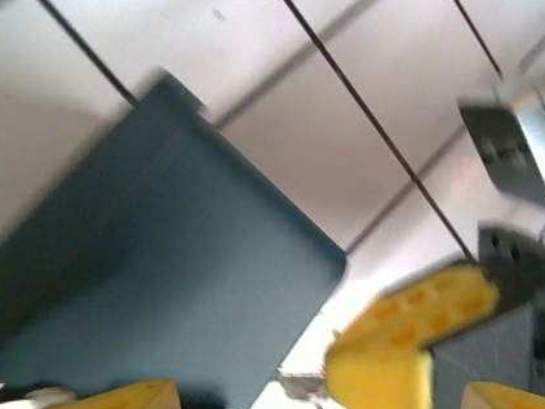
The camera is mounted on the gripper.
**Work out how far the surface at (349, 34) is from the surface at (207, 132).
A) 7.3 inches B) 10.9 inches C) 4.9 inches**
A

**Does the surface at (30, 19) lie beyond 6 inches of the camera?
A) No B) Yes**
B

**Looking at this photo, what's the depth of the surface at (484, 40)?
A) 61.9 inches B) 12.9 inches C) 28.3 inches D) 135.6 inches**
B

